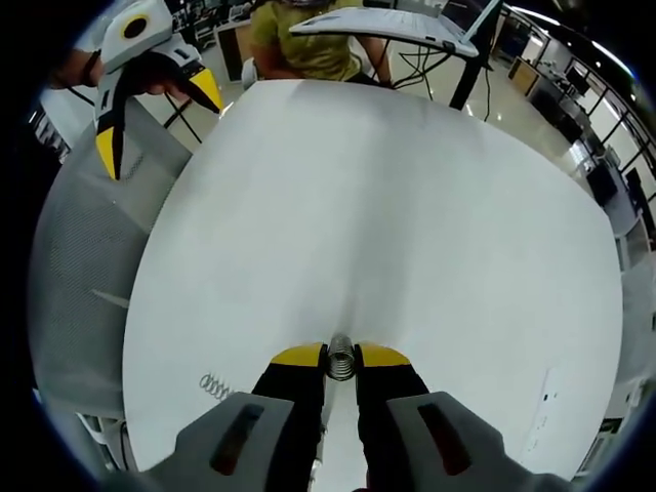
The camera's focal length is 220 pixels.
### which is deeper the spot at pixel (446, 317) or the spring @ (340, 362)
The spot at pixel (446, 317)

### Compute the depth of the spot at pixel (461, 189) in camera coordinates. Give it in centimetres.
About 24.0 cm

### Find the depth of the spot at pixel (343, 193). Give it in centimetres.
About 23.0 cm

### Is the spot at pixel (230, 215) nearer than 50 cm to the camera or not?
Yes

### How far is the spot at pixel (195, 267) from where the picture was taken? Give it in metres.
About 0.197 m

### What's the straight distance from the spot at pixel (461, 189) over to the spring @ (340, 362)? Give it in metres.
About 0.252 m

